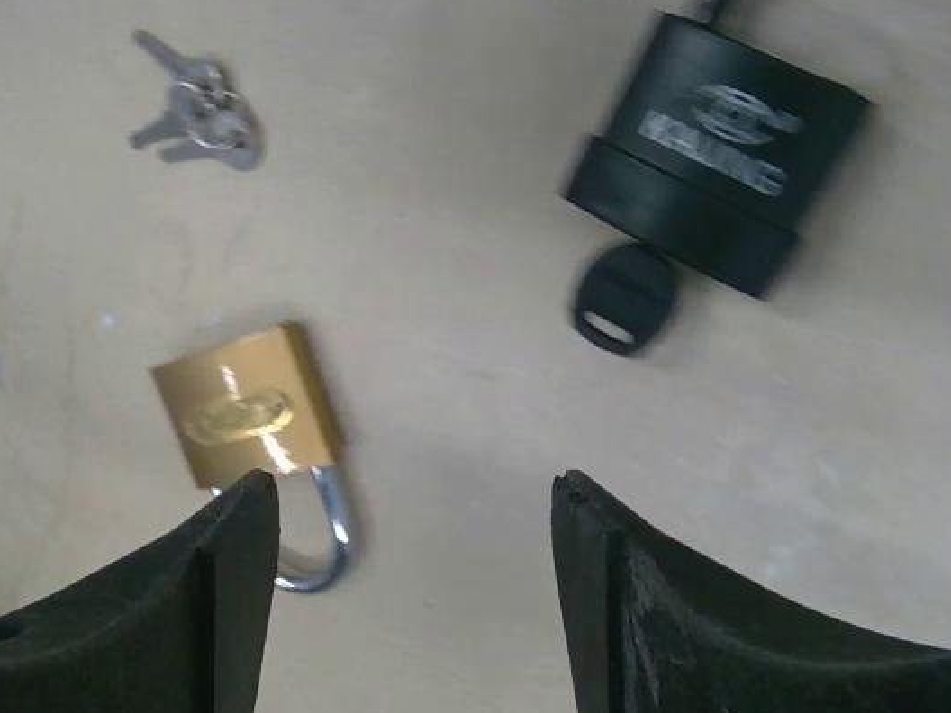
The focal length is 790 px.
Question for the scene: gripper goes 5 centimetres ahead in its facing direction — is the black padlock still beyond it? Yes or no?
Yes.
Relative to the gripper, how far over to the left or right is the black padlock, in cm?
6.6 centimetres to the right.
